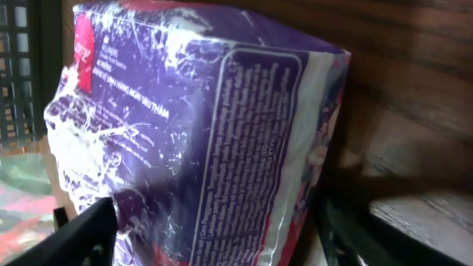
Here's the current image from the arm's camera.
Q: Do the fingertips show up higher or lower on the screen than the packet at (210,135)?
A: lower
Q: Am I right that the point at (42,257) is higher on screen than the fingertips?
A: no
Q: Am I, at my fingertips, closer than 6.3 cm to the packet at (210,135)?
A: yes
